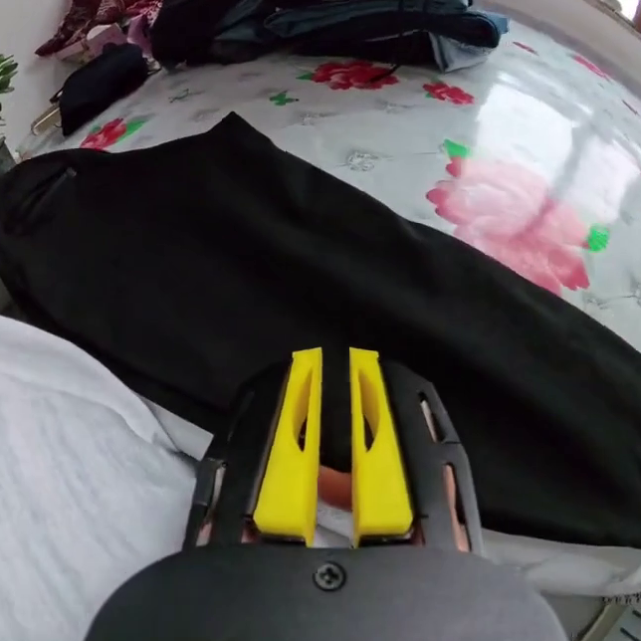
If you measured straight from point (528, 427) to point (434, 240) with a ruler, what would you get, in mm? The straight-line distance between point (528, 427) and point (434, 240) is 187 mm.
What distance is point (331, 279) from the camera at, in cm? Point (331, 279) sits 24.3 cm from the camera.
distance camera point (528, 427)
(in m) Measured from the camera, point (528, 427) is 0.183 m away.
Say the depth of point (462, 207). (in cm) The camera is separated from point (462, 207) by 28.1 cm.
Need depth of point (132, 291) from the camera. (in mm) The range from the camera to point (132, 291) is 261 mm.
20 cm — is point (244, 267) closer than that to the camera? No.
